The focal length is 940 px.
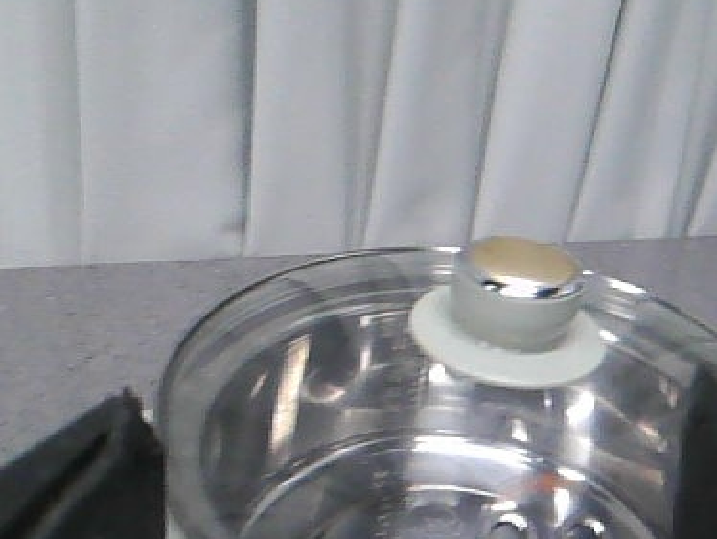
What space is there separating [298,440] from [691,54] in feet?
1.750

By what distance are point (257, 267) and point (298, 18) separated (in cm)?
18.7

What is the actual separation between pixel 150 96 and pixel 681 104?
0.437 m

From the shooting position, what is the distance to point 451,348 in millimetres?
310

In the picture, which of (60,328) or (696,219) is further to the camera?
(696,219)

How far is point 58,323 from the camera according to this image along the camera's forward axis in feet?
2.065

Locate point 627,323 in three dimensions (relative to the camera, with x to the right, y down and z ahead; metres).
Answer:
(0.119, 0.024, 0.409)

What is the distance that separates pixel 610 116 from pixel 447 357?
516 mm

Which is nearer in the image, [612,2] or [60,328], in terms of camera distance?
[60,328]

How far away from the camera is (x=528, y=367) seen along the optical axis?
0.996ft

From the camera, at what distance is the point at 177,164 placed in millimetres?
683

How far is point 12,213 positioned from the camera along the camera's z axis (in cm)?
67.4

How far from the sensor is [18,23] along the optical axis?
2.011 ft

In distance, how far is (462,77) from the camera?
721 millimetres

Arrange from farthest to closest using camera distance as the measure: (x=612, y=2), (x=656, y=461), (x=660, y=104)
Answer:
(x=660, y=104) → (x=612, y=2) → (x=656, y=461)

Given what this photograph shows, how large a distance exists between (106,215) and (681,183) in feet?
1.607

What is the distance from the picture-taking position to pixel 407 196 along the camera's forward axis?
0.753 metres

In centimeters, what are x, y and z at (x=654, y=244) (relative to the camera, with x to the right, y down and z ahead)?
(26.6, -2.2, 82.5)

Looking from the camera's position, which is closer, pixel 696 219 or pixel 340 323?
pixel 340 323

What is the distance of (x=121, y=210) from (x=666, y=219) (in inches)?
18.66

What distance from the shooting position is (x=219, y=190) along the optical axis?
2.306 ft

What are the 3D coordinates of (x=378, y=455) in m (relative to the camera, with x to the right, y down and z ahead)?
(0.009, 0.084, 0.425)

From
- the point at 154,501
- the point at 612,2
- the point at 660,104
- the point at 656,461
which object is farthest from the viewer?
the point at 660,104
